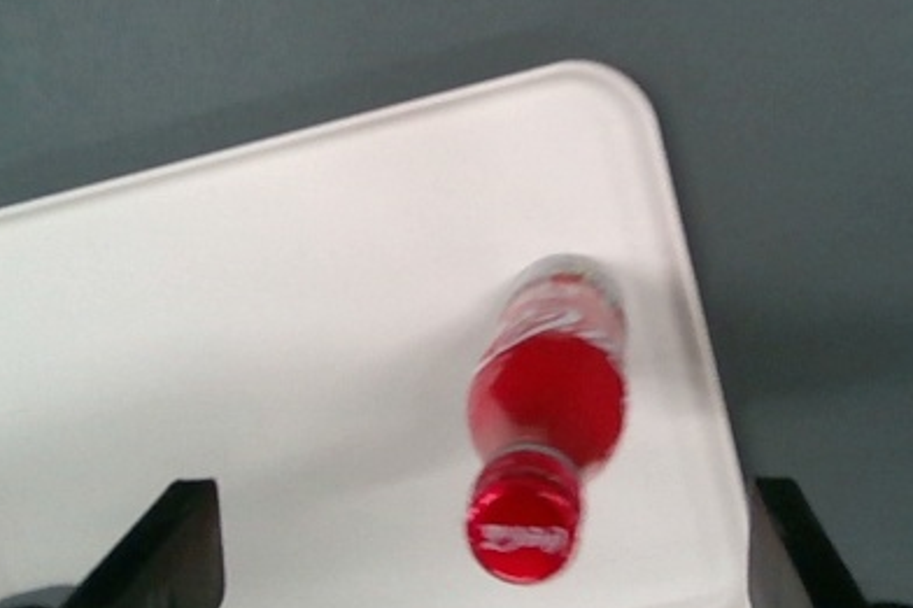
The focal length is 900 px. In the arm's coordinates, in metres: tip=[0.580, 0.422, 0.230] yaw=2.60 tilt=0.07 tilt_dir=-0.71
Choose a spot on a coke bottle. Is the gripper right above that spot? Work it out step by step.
Coke bottle: at (539, 432)
Spot straight below the gripper: (549, 248)
Error right in the picture ≈ 0.004 m
Error up in the picture ≈ -0.027 m
Picture right, in the arm's axes = (cos(yaw), sin(yaw)) = (cos(2.60), sin(2.60)) = (-0.857, 0.516)
Picture up, in the arm's axes = (-sin(yaw), cos(yaw)) = (-0.516, -0.857)
Move = error right × picture right + error up × picture up = 0.004 × (-0.857, 0.516) + (-0.027) × (-0.516, -0.857) = (0.011, 0.025) m
Goal = tip + move = (0.580, 0.422) + (0.011, 0.025) = (0.591, 0.447) m
Length of the move = √(0.011² + 0.025²) = 0.027 m
Lined up (within 0.02 m)? 0.027 ≥ 0.02, so no
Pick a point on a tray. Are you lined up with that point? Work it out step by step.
Tray: at (241, 324)
Spot straight below the gripper: (549, 248)
Error right in the picture ≈ -0.138 m
Error up in the picture ≈ -0.034 m
Picture right, in the arm's axes = (cos(yaw), sin(yaw)) = (cos(2.60), sin(2.60)) = (-0.857, 0.516)
Picture up, in the arm's axes = (-sin(yaw), cos(yaw)) = (-0.516, -0.857)
Move = error right × picture right + error up × picture up = -0.138 × (-0.857, 0.516) + (-0.034) × (-0.516, -0.857) = (0.136, -0.042) m
Goal = tip + move = (0.580, 0.422) + (0.136, -0.042) = (0.716, 0.380) m
Length of the move = √(0.136² + (-0.042)²) = 0.142 m
Lined up (within 0.02 m)? 0.142 ≥ 0.02, so no
